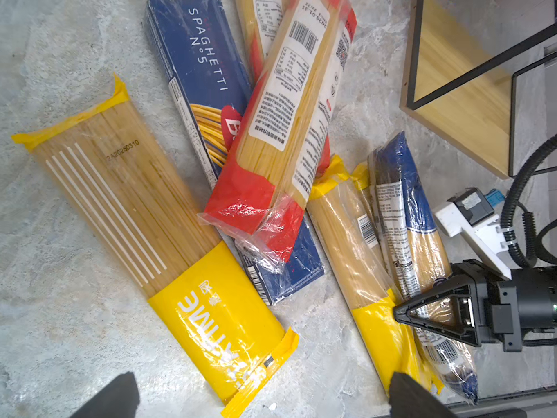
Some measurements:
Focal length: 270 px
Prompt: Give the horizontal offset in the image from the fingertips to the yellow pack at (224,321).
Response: Left by 36 millimetres.

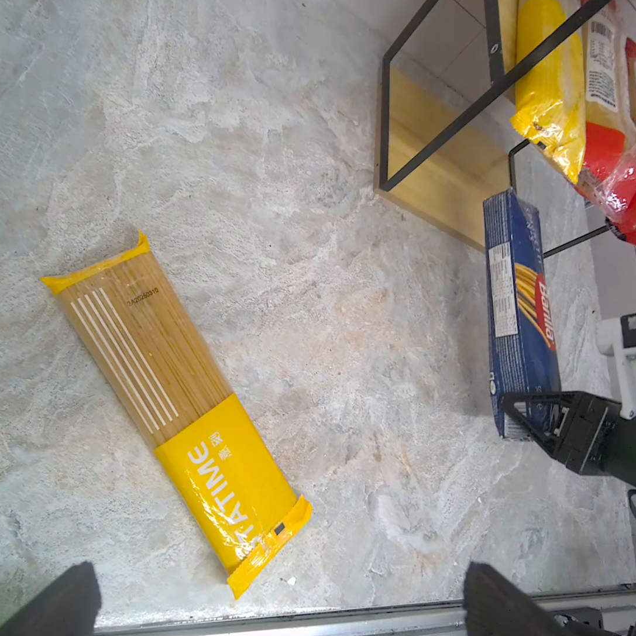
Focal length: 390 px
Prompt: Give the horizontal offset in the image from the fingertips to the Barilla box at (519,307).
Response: Right by 255 millimetres.

